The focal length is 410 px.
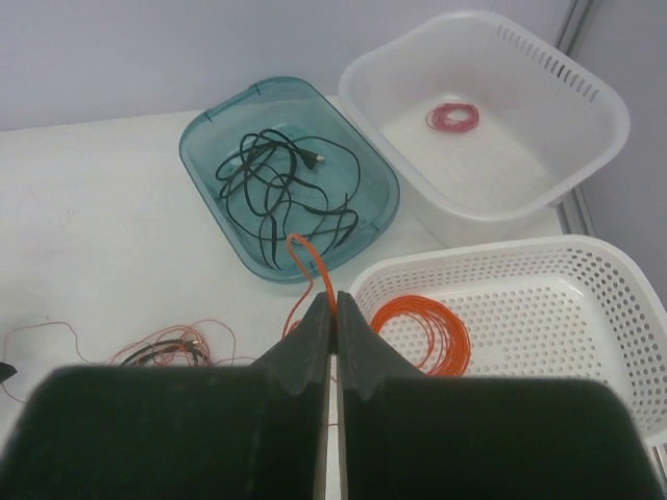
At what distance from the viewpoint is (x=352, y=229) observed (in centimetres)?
62.1

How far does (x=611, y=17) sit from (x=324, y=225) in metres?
0.502

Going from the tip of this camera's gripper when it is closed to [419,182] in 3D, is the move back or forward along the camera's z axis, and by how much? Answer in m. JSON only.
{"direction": "forward", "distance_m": 0.346}

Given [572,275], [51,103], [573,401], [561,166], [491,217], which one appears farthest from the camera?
[51,103]

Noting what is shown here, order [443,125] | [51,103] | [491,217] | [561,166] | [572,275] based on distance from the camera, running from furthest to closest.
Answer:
1. [51,103]
2. [443,125]
3. [561,166]
4. [572,275]
5. [491,217]

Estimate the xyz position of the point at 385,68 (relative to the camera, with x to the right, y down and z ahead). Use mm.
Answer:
(79, -295, 638)

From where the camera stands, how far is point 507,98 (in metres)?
0.661

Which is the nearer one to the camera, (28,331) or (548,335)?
(548,335)

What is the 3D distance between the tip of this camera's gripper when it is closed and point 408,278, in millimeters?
411

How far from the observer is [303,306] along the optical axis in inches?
23.56

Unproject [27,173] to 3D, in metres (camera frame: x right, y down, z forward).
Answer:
(-0.615, -0.164, 0.805)

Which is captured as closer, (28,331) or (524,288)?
(524,288)

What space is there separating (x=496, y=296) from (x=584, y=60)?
0.411 meters

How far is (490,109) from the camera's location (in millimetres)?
700

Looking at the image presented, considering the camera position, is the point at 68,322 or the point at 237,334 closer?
the point at 237,334

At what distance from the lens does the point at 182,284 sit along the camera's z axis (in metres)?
0.642

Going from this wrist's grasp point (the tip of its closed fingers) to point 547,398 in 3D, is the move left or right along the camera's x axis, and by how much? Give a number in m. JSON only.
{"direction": "right", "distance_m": 0.018}

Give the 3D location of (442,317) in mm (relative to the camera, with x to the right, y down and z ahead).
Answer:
(148, 85, 557)

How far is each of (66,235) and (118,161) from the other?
17.1cm

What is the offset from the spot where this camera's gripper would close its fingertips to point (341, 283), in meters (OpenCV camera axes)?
(0.011, 0.025, 0.458)

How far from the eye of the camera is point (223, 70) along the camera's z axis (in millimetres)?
738

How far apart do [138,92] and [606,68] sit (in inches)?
31.50

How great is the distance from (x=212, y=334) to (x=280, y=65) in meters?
0.486

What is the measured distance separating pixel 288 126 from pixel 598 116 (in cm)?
47.1

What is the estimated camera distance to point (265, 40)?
2.247 ft

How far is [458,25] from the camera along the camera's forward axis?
634mm

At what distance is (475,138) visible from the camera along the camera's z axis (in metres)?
0.692
